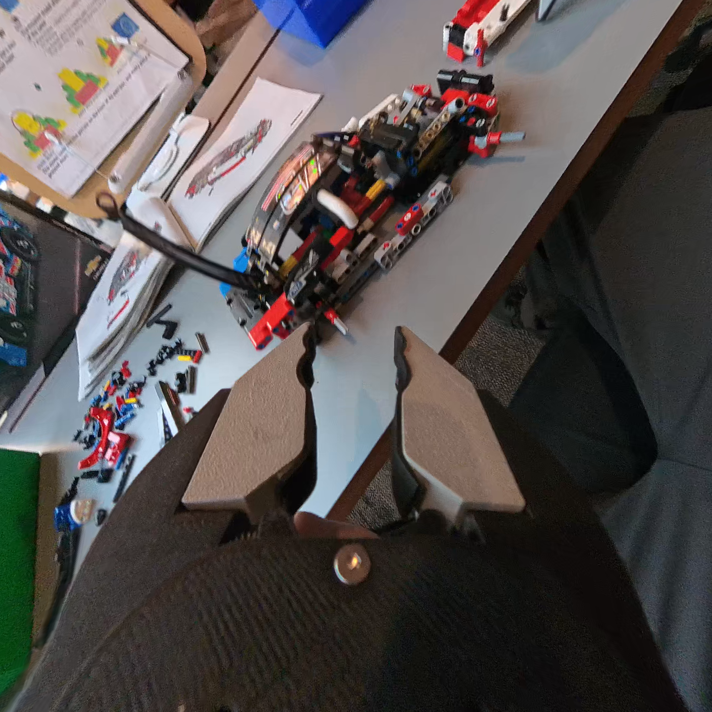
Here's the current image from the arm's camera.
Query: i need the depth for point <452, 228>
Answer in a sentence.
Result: The z-distance from the camera to point <452, 228> is 0.214 m.
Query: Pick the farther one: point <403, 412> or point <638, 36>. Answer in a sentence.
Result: For point <403, 412> versus point <638, 36>, the deeper object is point <638, 36>.
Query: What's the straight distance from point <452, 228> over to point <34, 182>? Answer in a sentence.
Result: A straight line from point <452, 228> to point <34, 182> would be 0.591 m long.
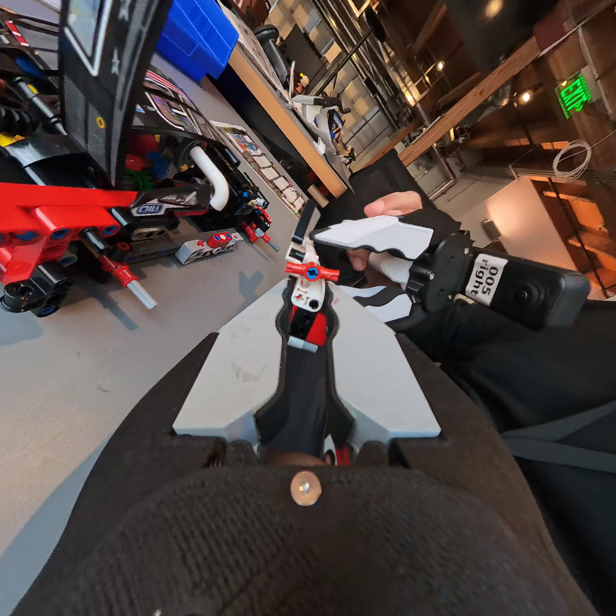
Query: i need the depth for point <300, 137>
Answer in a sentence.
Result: The z-distance from the camera to point <300, 137> is 0.575 m.
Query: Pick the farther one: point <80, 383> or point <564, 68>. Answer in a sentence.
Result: For point <80, 383> versus point <564, 68>, the deeper object is point <564, 68>.
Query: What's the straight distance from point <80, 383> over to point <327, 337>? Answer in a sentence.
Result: A straight line from point <80, 383> to point <327, 337> would be 0.100 m long.
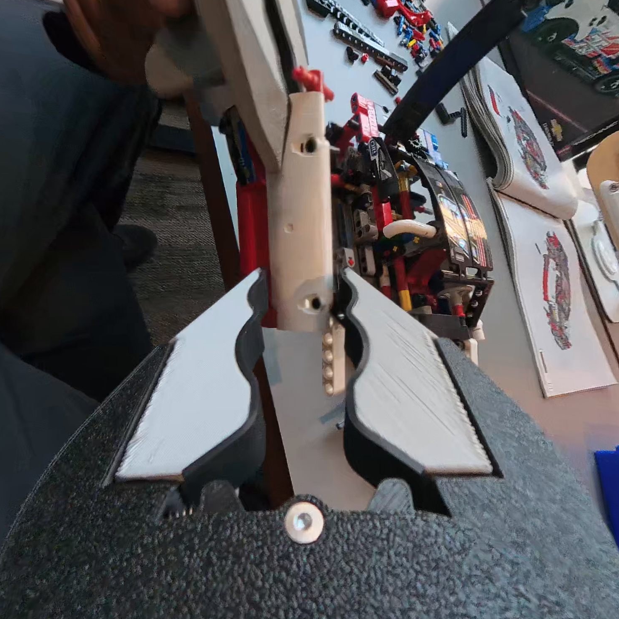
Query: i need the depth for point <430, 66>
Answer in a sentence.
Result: The z-distance from the camera to point <430, 66> is 0.196 m.
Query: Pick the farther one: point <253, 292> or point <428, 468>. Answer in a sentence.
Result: For point <253, 292> versus point <428, 468>, the deeper object is point <253, 292>.
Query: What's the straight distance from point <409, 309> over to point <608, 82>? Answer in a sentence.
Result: A straight line from point <409, 309> to point <608, 82> would be 0.606 m long.
